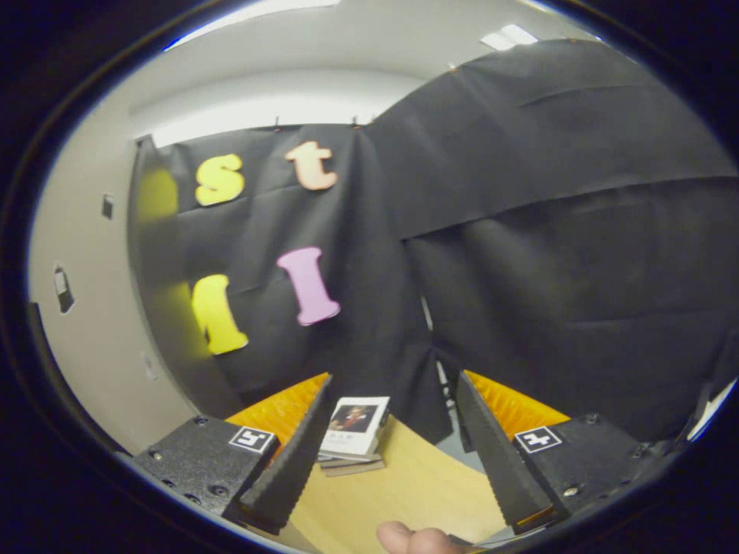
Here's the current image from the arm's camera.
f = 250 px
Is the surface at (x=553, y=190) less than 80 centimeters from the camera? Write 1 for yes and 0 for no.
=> 1
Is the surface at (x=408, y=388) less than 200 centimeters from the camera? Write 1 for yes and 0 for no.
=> 1
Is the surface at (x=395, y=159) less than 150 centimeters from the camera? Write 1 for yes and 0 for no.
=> 1
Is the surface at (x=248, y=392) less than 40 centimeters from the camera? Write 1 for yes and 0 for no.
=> 0
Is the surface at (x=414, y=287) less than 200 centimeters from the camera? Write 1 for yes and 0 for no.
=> 1
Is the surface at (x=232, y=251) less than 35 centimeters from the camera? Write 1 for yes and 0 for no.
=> 0
